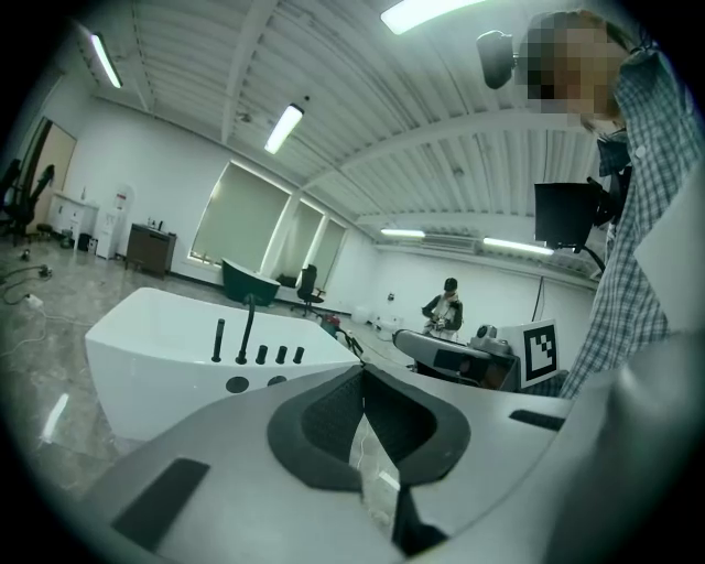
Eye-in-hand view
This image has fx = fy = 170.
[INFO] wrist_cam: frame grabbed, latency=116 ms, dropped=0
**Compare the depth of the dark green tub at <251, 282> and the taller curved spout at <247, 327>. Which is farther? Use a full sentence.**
Ranking the dark green tub at <251, 282> and the taller curved spout at <247, 327> by depth, the farther comes out as the dark green tub.

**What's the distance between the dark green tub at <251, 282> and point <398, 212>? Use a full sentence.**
Going straight from the dark green tub at <251, 282> to point <398, 212> covers 3.53 metres.

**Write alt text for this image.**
Fisheye view from a gripper in a bright workshop-like room, with a white bathtub in front and two people in view.

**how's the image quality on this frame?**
Strong fisheye distortion, dark corners, slightly soft, greenish tint

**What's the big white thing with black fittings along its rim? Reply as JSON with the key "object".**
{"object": "bathtub"}

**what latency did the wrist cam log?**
The wrist cam logged a latency of 116 ms.

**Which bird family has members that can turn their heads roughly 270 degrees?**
Owls can turn their heads about 270 degrees.

